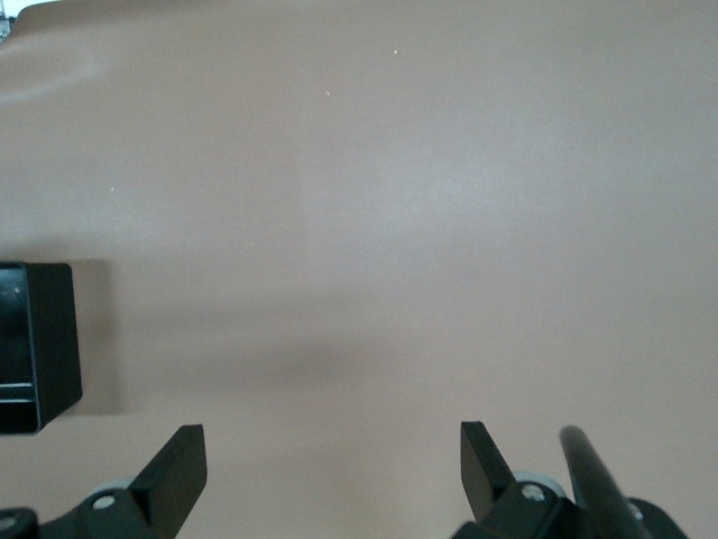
1. Camera-to-point x=272, y=419 range? In millimetres, please. Format: JSON
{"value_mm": 686}
2. Work out how far the box near x=39, y=349 is from the camera's viewpoint. In millimetres, please. Format: JSON
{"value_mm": 590}
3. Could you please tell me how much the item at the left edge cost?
I'm afraid the photo can't show what it cost.
4. Distance from camera to point x=693, y=298: does it exceed 1000 millimetres? Format: JSON
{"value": false}
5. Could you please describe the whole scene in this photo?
The photo shows a mostly bare, smooth beige-grey surface with soft reflections and shadows. A black, open box-like object is partly visible at the left edge. Dark gripper parts reach in from the bottom left and bottom right.
6. does point x=494, y=158 exceed 300 millimetres in distance from the camera
Format: JSON
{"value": true}
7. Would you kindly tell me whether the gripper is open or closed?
The gripper is open.
